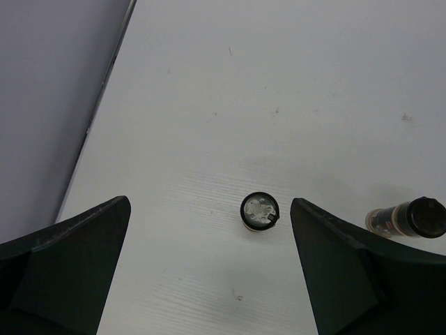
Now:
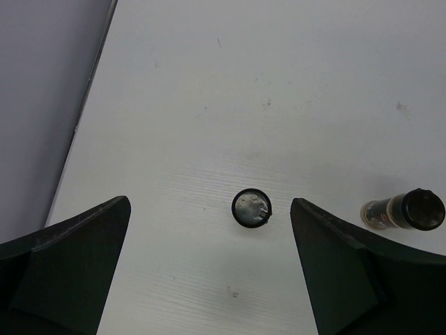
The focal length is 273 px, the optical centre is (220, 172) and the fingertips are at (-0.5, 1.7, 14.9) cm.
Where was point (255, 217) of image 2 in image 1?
[263, 219]
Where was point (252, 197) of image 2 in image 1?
[260, 200]
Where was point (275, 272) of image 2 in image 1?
[280, 276]
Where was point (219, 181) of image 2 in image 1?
[226, 185]
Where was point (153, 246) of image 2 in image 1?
[160, 247]
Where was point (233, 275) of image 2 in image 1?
[238, 278]
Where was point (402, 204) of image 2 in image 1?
[407, 212]
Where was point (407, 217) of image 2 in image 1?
[412, 225]
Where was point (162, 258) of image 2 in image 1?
[168, 259]
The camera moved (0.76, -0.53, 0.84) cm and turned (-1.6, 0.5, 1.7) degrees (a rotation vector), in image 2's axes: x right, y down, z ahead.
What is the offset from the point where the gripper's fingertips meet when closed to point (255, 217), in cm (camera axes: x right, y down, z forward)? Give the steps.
Match in image 1: (263, 219)
Lens distortion: small
Without the rotation = (263, 219) rotated by (1.6, -0.5, -1.7) degrees = (262, 210)
Disparity in x = 262 - 255 = 7 px, too small to triangulate
Estimated depth: about 27.1 cm
Right of the camera = (x - centre x) * depth / focal length = (255 - 220) * 27.1 / 273 = 3.5 cm
Down from the camera = (y - centre y) * depth / focal length = (217 - 172) * 27.1 / 273 = 4.5 cm
From the fingertips = (right, down, depth) - fingertips = (3.5, 4.5, 27.1) - (-0.5, 1.7, 14.9) = (4.0, 2.8, 12.2) cm
Between the fingers? no
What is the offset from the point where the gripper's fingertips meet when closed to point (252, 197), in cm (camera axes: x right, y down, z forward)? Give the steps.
Match in image 1: (260, 200)
Lens distortion: small
Without the rotation = (260, 200) rotated by (1.6, -0.5, -1.7) degrees = (258, 191)
Disparity in x = 258 - 252 = 6 px, too small to triangulate
Estimated depth: about 27.6 cm
Right of the camera = (x - centre x) * depth / focal length = (252 - 220) * 27.6 / 273 = 3.2 cm
Down from the camera = (y - centre y) * depth / focal length = (197 - 172) * 27.6 / 273 = 2.5 cm
From the fingertips = (right, down, depth) - fingertips = (3.2, 2.5, 27.6) - (-0.5, 1.7, 14.9) = (3.7, 0.8, 12.7) cm
Between the fingers? no
